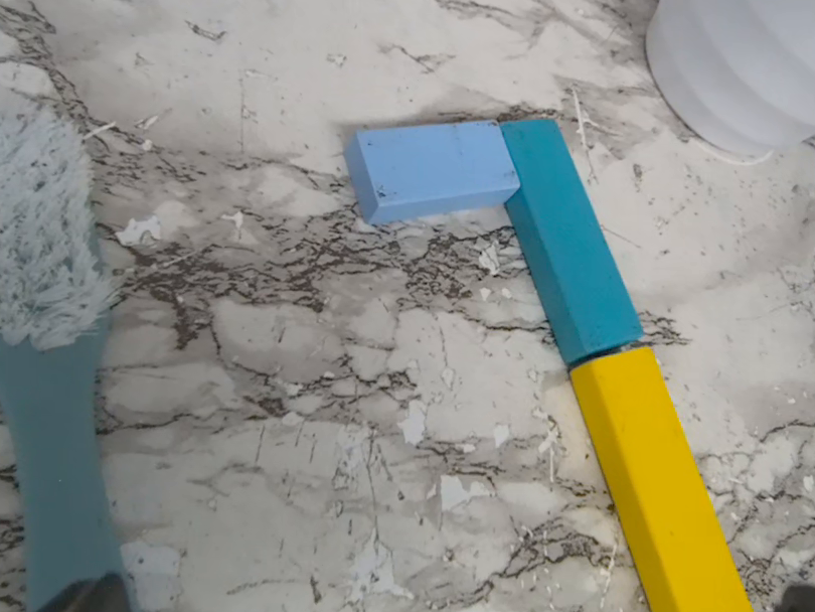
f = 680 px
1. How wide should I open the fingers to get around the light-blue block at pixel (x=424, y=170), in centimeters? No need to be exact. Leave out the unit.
3
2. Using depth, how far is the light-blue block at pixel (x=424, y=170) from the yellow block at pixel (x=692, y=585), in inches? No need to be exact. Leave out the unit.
6
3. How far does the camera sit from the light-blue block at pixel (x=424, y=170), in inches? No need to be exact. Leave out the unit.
10
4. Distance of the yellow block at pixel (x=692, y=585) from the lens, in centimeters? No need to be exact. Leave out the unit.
22
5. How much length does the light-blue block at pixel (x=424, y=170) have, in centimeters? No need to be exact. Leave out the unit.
6
